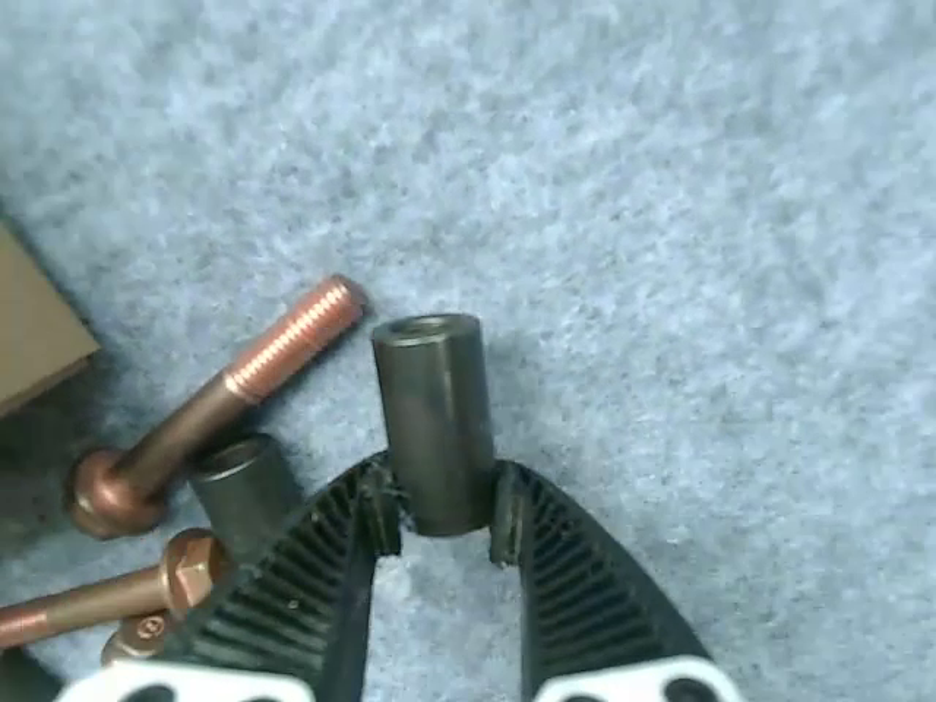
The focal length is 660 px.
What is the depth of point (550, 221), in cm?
11.8
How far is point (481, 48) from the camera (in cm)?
10.8
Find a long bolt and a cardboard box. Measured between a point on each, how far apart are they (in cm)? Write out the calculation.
Long bolt: at (119, 490), depth ≈ 12.9 cm
Cardboard box: at (47, 344), depth ≈ 11.5 cm
Gap across the image ≈ 2.9 cm
Depth gap = 12.9 - 11.5 = 1.4 cm
Straight-line distance = √(gap across the image² + depth gap²) = √(2.9² + 1.4²) = 3.2 cm
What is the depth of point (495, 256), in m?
0.121
